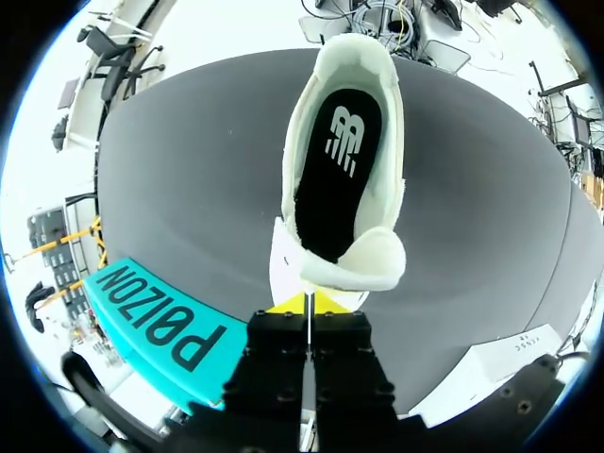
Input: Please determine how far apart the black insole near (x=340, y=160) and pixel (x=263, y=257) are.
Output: 154 mm
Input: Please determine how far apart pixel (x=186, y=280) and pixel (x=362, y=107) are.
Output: 363 mm
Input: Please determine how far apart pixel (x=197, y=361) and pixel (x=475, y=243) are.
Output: 390 mm
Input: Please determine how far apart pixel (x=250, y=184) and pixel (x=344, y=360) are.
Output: 213 mm
